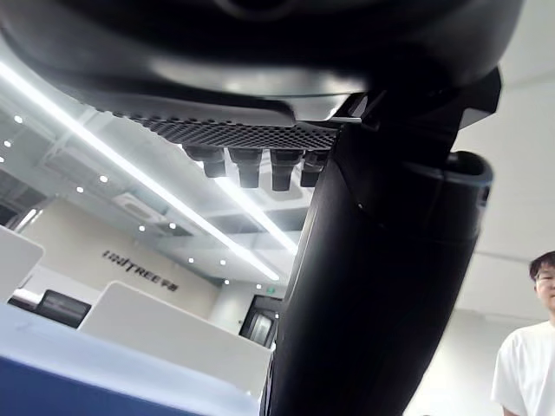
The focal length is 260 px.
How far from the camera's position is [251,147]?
11.5 centimetres

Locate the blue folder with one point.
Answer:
[78, 390]

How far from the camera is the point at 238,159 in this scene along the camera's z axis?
0.430 feet

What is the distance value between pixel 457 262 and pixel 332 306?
0.078ft

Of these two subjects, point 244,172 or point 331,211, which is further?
point 244,172

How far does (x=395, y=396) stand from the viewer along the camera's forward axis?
5.4 centimetres

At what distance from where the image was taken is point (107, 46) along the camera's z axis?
0.123 ft

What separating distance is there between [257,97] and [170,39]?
0.02 metres

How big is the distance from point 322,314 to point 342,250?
14 mm

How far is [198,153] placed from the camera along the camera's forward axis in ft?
0.41

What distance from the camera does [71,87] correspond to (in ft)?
0.15

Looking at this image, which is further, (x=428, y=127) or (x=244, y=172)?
(x=244, y=172)

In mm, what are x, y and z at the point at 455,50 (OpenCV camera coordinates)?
(26, -26, 40)

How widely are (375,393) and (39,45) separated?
8.5 cm

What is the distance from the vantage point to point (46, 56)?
0.04 m

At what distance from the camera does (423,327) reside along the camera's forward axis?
0.05 m

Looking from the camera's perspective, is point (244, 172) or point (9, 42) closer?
point (9, 42)

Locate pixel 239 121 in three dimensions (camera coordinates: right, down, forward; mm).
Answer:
(-12, -25, 66)
